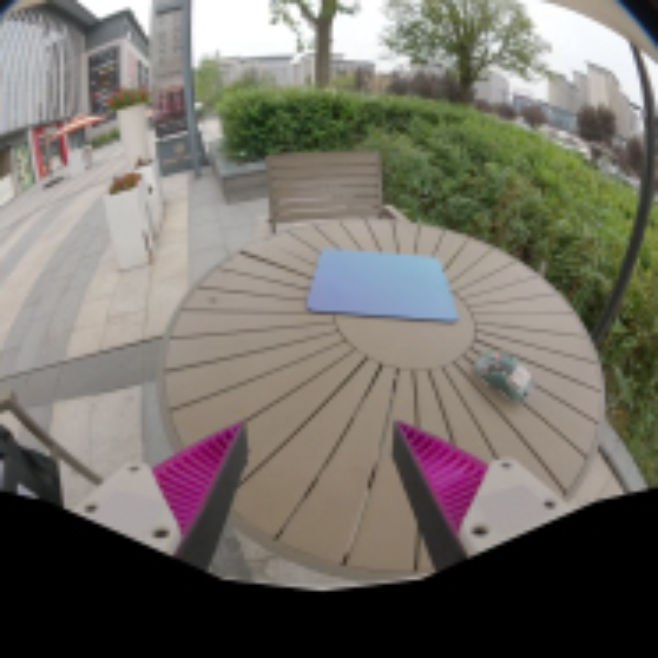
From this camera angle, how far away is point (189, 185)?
12.080 ft

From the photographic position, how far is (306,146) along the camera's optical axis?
3168mm

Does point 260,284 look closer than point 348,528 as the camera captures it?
No

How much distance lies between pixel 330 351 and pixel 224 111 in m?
3.632

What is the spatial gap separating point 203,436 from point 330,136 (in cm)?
372.0

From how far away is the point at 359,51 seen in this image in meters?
3.831

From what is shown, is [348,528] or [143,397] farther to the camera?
[143,397]

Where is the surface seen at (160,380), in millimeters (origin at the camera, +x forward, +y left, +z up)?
(408, 248, -79)

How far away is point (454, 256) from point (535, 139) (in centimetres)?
322.3

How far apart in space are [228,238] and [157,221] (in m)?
0.911

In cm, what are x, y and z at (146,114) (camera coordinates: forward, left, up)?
(345.9, 299.6, 346.4)

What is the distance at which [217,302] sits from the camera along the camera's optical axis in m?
0.546

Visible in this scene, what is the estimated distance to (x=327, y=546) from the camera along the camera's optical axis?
0.257 meters

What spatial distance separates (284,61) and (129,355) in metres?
5.331

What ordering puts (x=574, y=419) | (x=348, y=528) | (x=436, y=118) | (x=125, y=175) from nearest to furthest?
(x=348, y=528), (x=574, y=419), (x=125, y=175), (x=436, y=118)

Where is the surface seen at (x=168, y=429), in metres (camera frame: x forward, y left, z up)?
(0.350, 0.208, -0.135)

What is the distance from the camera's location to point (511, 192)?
5.690 feet

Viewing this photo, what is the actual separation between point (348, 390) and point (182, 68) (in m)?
5.120

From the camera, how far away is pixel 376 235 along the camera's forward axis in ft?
2.464

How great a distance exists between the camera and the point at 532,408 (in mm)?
369

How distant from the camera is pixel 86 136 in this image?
4661mm

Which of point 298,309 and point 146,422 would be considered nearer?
point 298,309

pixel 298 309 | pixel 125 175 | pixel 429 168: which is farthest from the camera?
pixel 429 168
